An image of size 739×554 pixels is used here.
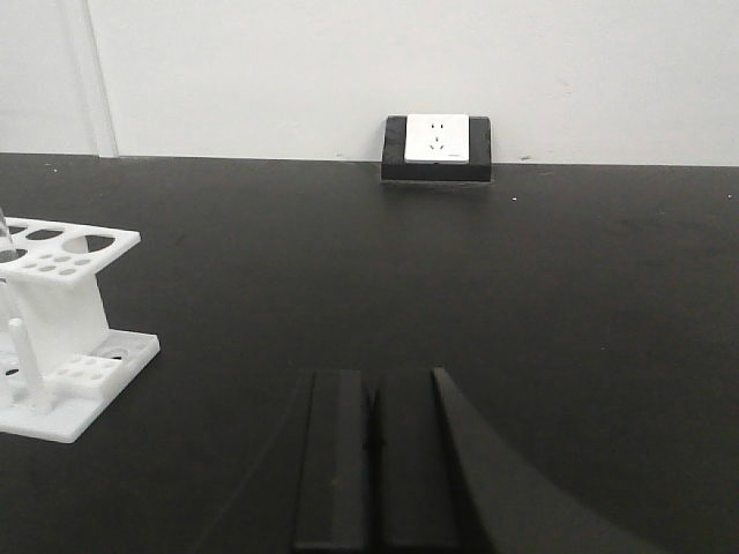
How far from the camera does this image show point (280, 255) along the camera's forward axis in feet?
1.88

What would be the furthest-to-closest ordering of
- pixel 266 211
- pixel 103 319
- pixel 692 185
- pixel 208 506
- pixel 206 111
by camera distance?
pixel 206 111
pixel 692 185
pixel 266 211
pixel 103 319
pixel 208 506

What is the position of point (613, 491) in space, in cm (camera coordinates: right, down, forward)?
(12.9, 12.3, 30.5)

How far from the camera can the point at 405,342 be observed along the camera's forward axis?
431 millimetres

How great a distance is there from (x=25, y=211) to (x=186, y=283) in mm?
310

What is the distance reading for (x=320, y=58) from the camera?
81.6 centimetres

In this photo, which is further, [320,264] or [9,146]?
[9,146]

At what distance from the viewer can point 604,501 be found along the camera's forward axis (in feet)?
0.98

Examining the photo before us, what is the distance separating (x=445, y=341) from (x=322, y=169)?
1.522 ft

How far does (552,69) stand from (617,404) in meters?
0.56

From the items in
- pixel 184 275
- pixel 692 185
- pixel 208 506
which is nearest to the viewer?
pixel 208 506

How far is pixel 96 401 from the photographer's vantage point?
0.36 metres

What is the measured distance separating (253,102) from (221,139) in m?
0.08

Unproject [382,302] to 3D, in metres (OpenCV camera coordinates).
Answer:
(0.011, 0.037, 0.483)

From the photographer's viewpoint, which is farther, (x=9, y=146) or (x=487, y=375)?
(x=9, y=146)

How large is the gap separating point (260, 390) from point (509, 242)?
32.1cm

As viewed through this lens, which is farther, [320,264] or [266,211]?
[266,211]

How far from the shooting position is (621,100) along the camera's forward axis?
795mm

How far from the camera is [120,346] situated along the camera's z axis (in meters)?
0.41

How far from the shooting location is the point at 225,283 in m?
0.52

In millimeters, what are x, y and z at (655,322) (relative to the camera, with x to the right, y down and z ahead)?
(224, 49, 452)

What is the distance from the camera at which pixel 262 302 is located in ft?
1.59

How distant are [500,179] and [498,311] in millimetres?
352
